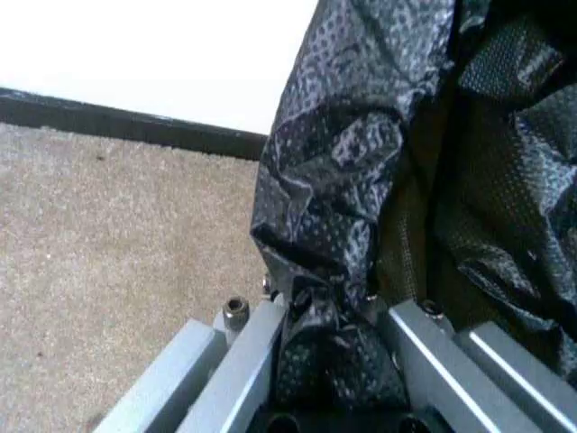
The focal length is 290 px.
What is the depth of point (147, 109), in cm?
44.1
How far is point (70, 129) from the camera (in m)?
0.44
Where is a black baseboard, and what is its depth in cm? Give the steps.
Location: (126, 122)
Endpoints: (128, 139), (133, 112)
Span in pixels = sqrt((133 - 128)**2 + (139 - 112)**2) = 27 px
Actual span ~ 4.1 cm
Depth = focal length * actual span / span in pixels = 290 * 4.1 / 27 = 44.0 cm
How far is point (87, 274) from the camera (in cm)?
39.6
